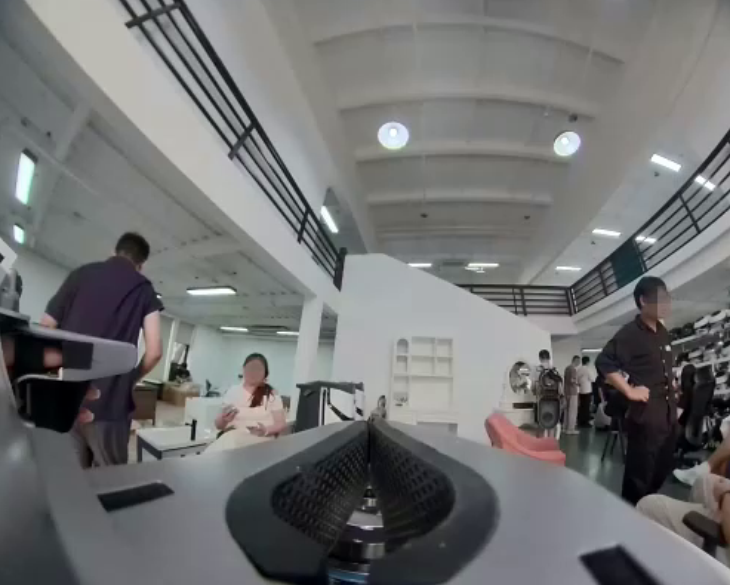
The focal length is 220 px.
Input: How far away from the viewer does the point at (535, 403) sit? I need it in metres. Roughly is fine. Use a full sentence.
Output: As far as I can tell, the point at (535, 403) is 2.8 m from the camera.
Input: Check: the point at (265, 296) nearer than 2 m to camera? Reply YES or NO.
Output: NO
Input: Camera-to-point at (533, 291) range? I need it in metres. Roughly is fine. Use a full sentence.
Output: The point at (533, 291) lies at roughly 5.2 m from the camera.
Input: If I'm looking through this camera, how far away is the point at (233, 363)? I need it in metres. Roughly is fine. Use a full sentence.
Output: The point at (233, 363) is at a depth of 6.8 m.
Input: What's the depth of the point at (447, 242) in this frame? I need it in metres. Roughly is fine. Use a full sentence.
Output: Looking through the camera, the point at (447, 242) is about 7.4 m away.
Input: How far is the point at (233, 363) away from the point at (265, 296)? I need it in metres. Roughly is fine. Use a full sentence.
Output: distance from the point at (233, 363) to the point at (265, 296) is roughly 4.2 m
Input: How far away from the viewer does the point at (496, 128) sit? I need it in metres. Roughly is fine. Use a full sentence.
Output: The point at (496, 128) appears at a camera distance of 3.9 m.
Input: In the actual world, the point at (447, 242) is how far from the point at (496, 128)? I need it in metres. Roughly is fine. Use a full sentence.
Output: A string stretched from the point at (447, 242) to the point at (496, 128) would measure 4.0 m.
